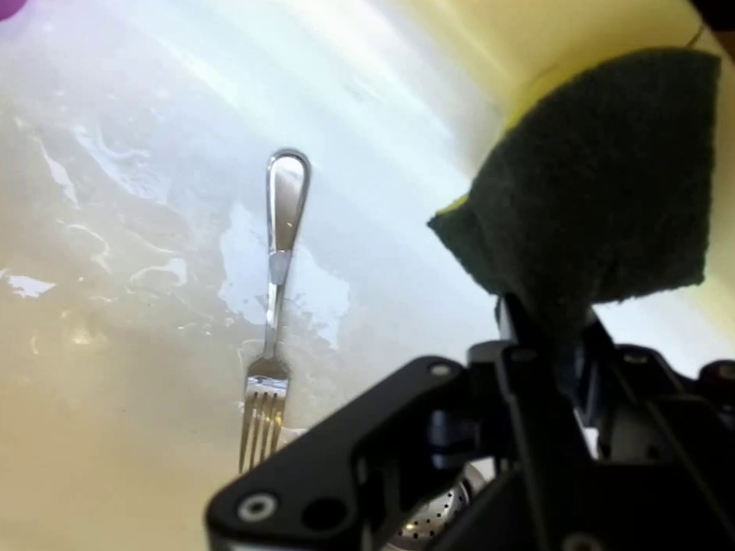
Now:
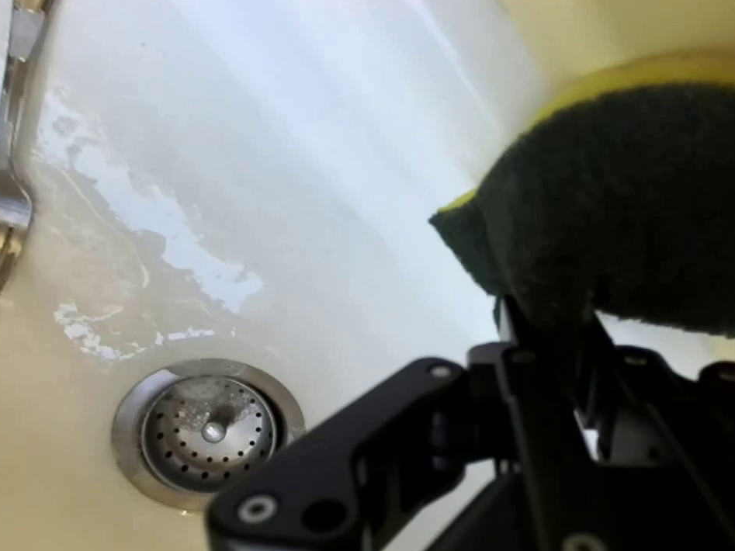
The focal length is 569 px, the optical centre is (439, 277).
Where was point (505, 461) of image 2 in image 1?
on the gripper
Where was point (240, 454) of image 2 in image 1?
[440, 517]
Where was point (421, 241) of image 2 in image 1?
hidden
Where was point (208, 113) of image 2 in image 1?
[403, 289]
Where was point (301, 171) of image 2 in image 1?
[473, 314]
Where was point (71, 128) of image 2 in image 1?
[309, 319]
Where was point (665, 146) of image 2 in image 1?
moved
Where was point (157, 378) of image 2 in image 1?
hidden
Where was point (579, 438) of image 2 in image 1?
on the gripper
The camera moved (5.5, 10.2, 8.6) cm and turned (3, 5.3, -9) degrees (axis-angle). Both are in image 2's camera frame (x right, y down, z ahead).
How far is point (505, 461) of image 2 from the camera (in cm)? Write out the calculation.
In image 1: it moves with the camera, so can't triangulate
Depth ~ 11.1 cm
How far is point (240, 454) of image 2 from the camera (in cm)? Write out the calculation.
In image 1: (440, 517)
Lens distortion: small
Without the rotation = (440, 517) rotated by (-3, -5.3, 9) degrees = (346, 548)
Disparity in x = 346 - 240 = 106 px
Pixels from centre = 346 - 439 = -93 px
Depth = (focal length * move right - pixels from centre * move ahead) / disparity = (569 * 5.5 - (-93) * 8.6) / 106 = (3129.5 - (-799.8)) / 106 = 3929.3 / 106 = 37.1 cm
